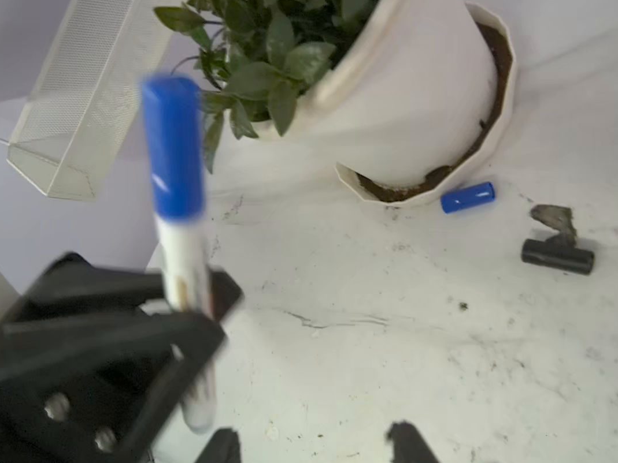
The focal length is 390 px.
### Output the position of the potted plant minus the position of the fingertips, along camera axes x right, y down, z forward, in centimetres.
(1.8, -12.7, 9.4)

